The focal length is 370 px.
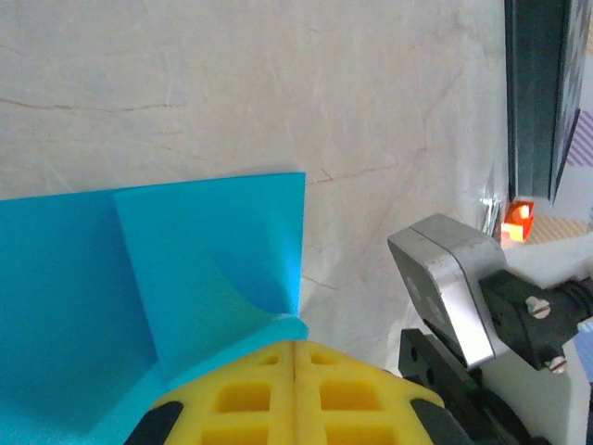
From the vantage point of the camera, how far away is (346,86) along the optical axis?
145 millimetres

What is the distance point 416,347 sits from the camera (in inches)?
6.47

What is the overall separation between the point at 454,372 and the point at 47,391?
14.1 cm

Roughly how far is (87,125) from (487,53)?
30.2cm

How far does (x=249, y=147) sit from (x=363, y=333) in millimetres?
126

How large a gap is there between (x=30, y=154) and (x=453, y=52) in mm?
236

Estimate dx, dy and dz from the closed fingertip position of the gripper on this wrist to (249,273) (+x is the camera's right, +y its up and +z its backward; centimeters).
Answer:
(-1.4, 1.9, -2.5)

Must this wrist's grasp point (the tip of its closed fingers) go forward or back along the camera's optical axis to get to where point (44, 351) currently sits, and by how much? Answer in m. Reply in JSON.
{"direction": "back", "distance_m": 0.017}

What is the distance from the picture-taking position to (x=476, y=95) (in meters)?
0.273

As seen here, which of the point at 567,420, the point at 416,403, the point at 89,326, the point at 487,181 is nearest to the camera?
the point at 416,403

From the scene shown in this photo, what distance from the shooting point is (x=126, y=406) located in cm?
9.3

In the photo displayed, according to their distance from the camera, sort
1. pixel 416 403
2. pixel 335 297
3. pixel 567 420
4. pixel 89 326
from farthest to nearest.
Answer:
pixel 335 297 > pixel 567 420 > pixel 89 326 > pixel 416 403

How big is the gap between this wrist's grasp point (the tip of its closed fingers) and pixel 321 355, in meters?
0.014

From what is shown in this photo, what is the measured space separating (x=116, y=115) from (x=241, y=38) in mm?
44

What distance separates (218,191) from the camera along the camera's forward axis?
104 mm

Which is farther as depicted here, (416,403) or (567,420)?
(567,420)

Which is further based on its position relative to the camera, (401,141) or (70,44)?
(401,141)

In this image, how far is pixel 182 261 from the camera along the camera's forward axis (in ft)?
0.323

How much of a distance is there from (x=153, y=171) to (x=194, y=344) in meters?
0.051

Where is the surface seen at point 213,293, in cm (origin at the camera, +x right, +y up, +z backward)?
(-2.3, -2.1, -10.8)

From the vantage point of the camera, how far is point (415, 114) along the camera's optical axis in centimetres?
19.7

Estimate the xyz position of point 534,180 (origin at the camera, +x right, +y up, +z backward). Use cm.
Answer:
(27.1, 4.8, -40.1)

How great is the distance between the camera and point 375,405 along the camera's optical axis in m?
0.067

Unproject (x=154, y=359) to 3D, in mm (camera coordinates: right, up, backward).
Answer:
(-37, -36, -97)

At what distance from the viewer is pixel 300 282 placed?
0.143 metres

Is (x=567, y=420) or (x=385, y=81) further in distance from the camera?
(x=385, y=81)

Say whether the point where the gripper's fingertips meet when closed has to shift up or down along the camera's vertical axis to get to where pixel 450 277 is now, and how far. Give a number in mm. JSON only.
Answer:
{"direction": "up", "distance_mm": 19}
